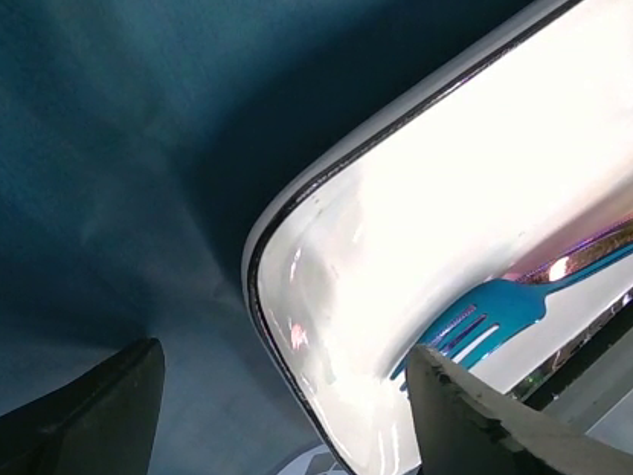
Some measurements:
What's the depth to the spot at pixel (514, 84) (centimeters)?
16.9
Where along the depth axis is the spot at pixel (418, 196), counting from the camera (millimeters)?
169
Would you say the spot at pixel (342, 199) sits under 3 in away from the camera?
No.
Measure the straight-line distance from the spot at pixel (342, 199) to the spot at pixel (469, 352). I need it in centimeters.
9.3
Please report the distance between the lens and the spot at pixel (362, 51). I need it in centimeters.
14.1
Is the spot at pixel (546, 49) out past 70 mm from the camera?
Yes.
